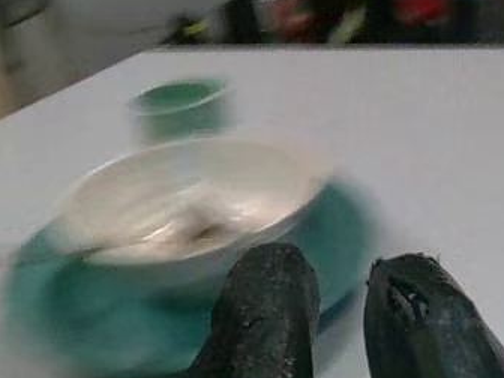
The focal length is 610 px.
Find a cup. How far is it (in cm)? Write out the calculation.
Position in the image: (176, 110)
Endpoints: (137, 117), (224, 101)
Span in the image = √((224 - 137)² + (117 - 101)²) = 88 px
Real span ≈ 7.4 cm
Distance from the camera = focal length · real span / span in the image = 610 · 7.4 / 88 = 51.3 cm
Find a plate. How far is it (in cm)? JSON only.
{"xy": [83, 317], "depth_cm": 37.1}
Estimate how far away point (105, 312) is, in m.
0.376
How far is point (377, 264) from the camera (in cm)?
8.7
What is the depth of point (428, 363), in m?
0.066
